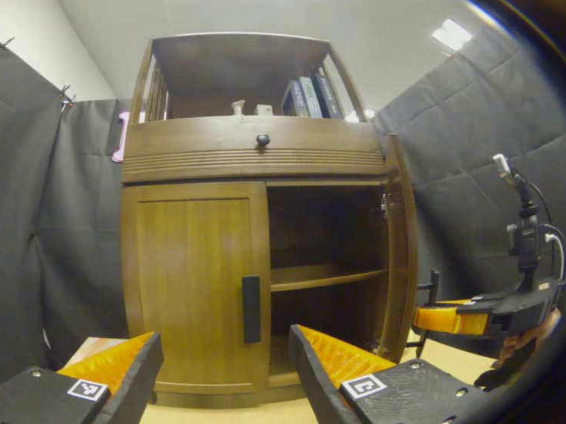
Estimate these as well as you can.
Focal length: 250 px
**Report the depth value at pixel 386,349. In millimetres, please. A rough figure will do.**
422 millimetres

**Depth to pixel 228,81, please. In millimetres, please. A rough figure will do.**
849 millimetres

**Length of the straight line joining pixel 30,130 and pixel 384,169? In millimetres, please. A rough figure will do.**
1404 millimetres

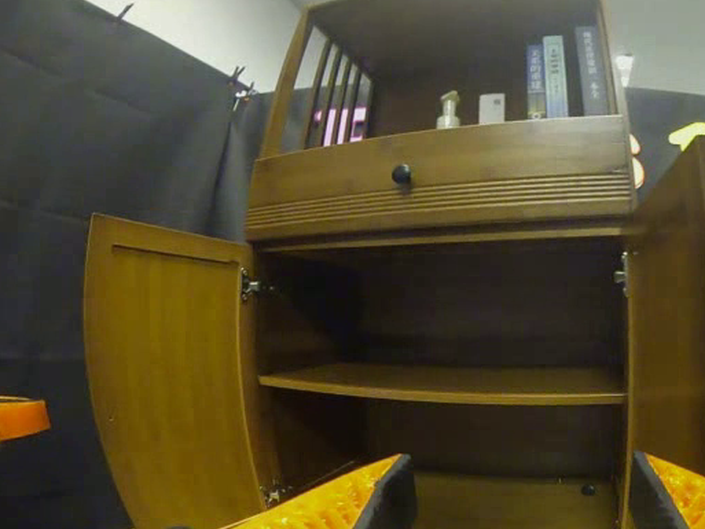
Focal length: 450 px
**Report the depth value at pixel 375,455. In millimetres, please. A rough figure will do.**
938 millimetres

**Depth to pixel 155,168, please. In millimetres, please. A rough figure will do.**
1177 millimetres

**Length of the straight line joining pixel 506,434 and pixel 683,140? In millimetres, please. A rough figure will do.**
1136 millimetres

